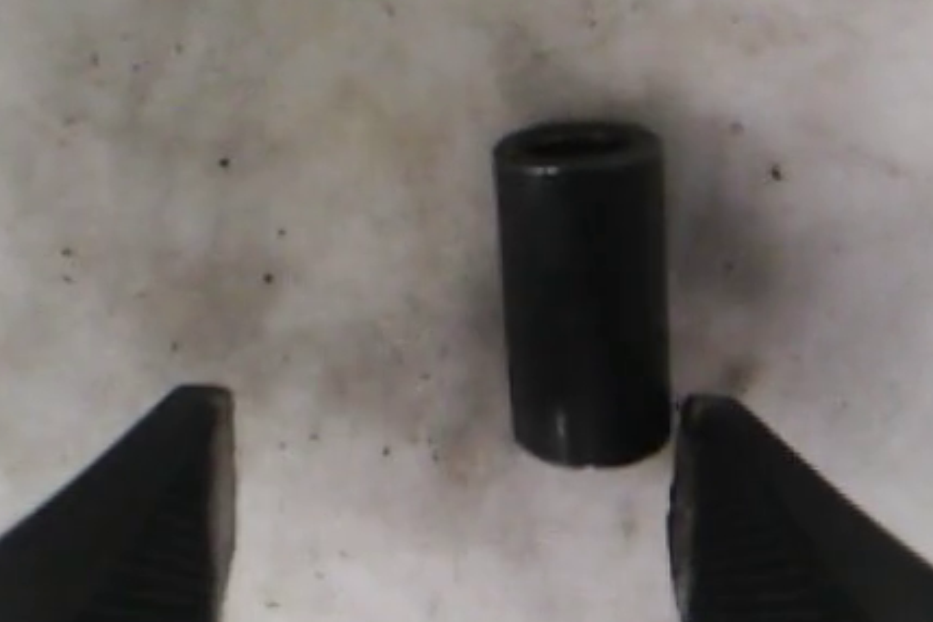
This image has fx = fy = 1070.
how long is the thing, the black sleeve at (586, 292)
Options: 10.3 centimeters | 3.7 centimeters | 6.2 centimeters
3.7 centimeters
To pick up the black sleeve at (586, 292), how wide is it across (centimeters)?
1.8 centimeters
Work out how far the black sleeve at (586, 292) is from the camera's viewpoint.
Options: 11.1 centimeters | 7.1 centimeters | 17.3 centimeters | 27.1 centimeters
11.1 centimeters
